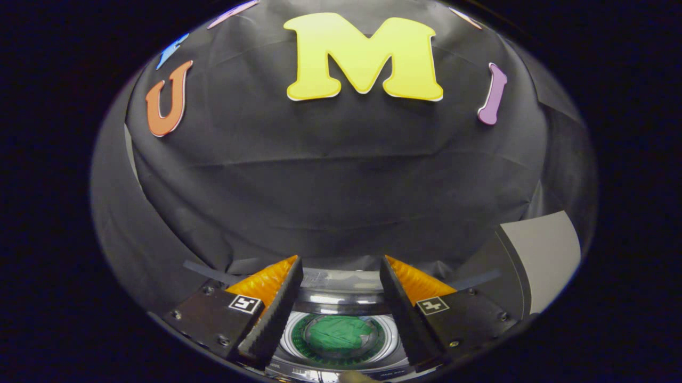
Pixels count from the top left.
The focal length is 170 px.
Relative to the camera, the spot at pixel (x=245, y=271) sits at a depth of 72.5 cm.
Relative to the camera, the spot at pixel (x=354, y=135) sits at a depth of 37.9 cm.
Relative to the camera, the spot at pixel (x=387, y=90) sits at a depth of 30.3 cm.
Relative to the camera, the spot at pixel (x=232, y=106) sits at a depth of 30.1 cm.
